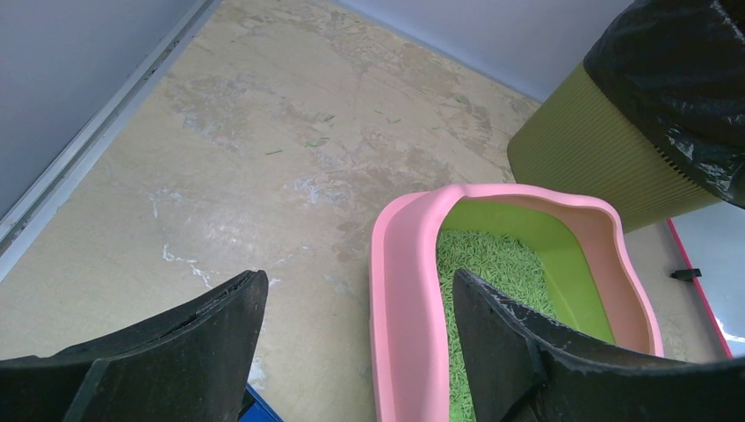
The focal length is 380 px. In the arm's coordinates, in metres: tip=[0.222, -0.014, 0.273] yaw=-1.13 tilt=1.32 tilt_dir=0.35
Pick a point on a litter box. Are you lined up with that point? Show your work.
Litter box: pixel (565, 224)
Spot straight below the gripper: (284, 357)
Error right in the picture ~ 0.291 m
Error up in the picture ~ 0.143 m
Picture right, in the arm's axes = (cos(yaw), sin(yaw)) = (cos(-1.13), sin(-1.13)) = (0.427, -0.904)
Picture up, in the arm's axes = (-sin(yaw), cos(yaw)) = (0.904, 0.427)
Move = error right * picture right + error up * picture up = 0.291 * (0.427, -0.904) + 0.143 * (0.904, 0.427) = (0.254, -0.202) m
Target = tip + move = (0.222, -0.014) + (0.254, -0.202) = (0.476, -0.216) m
Distance to move = sqrt(0.254**2 + (-0.202)**2) = 0.325 m
Lined up (within 0.02 m)? 0.325 >= 0.02, so no
